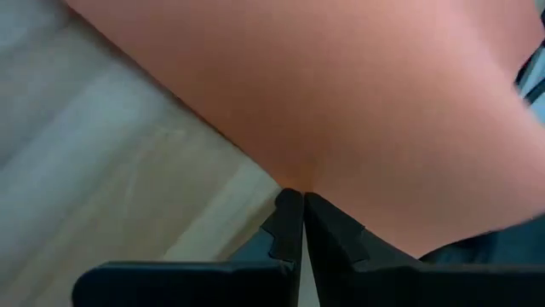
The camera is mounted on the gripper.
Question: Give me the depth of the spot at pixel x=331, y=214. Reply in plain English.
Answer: I'd estimate 8.2 centimeters.

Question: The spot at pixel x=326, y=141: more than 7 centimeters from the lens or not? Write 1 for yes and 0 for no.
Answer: 1

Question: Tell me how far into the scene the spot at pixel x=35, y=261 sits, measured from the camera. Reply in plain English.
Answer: The depth is 6.6 centimeters.

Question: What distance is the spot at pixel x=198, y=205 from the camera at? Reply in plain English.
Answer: Somewhere near 8.4 centimeters.

